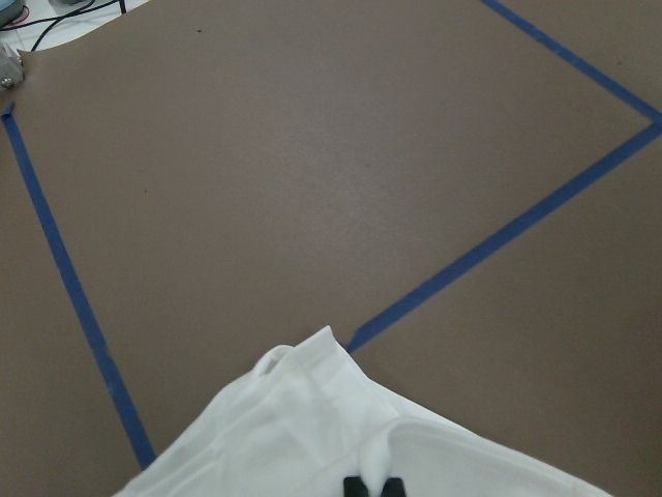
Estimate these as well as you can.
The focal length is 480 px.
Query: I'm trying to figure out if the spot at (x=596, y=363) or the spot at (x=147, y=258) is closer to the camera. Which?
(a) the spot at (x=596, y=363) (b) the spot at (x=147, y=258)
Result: (a) the spot at (x=596, y=363)
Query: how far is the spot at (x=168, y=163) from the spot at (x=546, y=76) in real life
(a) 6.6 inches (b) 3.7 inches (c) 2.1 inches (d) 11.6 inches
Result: (d) 11.6 inches
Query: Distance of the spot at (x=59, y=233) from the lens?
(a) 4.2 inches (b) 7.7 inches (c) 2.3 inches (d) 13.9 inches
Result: (d) 13.9 inches
